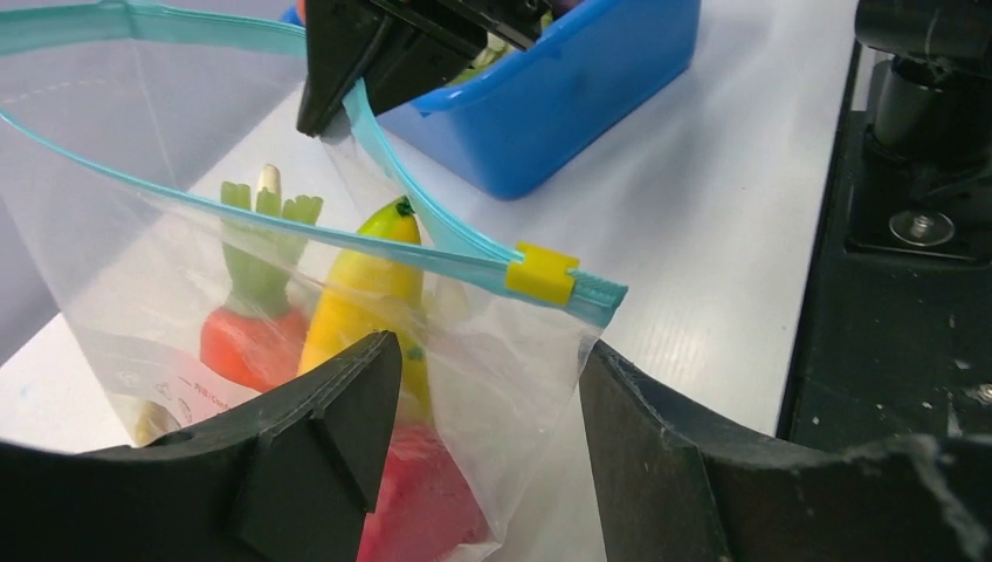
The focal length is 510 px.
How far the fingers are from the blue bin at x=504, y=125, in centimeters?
25.5 cm.
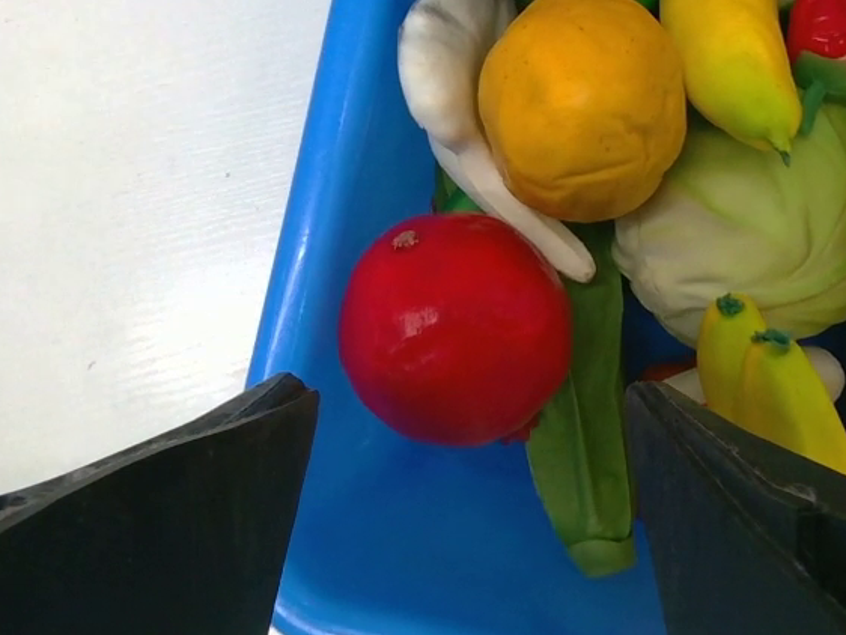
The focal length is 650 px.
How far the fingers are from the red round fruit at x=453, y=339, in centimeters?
3.4 cm.
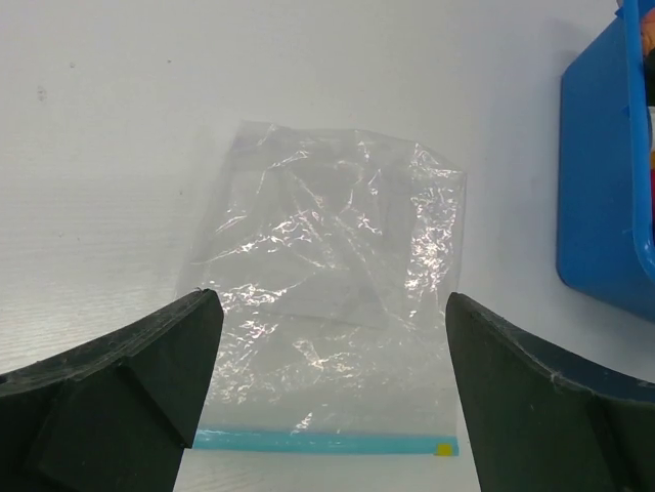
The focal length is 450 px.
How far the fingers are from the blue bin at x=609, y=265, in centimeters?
38.8 cm.
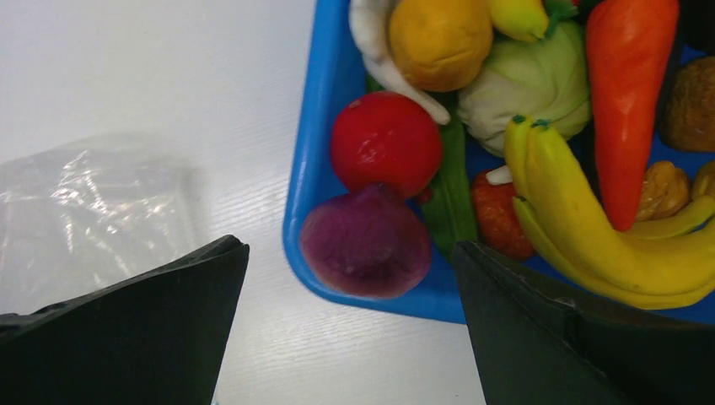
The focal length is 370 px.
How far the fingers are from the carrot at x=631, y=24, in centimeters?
19.8 cm.
